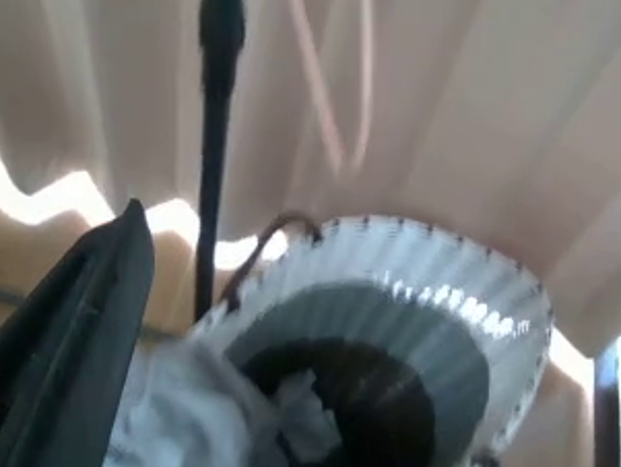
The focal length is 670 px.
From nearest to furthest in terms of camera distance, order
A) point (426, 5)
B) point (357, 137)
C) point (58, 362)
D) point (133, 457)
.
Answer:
1. point (58, 362)
2. point (133, 457)
3. point (426, 5)
4. point (357, 137)

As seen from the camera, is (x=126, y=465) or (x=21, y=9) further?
(x=21, y=9)

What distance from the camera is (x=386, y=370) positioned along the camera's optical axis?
102.3cm

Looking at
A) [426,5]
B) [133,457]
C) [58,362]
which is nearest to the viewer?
[58,362]

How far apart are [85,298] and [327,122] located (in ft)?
2.728

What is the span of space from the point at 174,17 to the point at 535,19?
1.445 feet

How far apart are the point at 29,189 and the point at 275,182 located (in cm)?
43.2

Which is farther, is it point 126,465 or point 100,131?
point 100,131

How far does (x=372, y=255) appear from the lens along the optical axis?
866 mm

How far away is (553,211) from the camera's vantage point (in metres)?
1.066

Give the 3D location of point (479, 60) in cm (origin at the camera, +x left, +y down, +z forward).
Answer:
(-21.5, -21.6, 84.4)

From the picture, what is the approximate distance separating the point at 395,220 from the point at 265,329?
226 mm

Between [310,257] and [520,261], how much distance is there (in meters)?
0.522

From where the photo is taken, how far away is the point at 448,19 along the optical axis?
0.802 meters

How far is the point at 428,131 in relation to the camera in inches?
37.87

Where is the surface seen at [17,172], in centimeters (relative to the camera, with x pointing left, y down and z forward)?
(49.4, -10.2, 117.9)

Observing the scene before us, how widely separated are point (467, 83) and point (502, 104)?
0.060 meters

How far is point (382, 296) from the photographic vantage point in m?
0.946

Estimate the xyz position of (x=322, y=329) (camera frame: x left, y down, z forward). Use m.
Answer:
(-0.021, 0.144, 0.997)

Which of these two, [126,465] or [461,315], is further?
[461,315]

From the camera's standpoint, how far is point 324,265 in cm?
85.1

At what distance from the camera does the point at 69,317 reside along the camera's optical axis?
0.543 feet

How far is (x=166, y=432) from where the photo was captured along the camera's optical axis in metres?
0.635
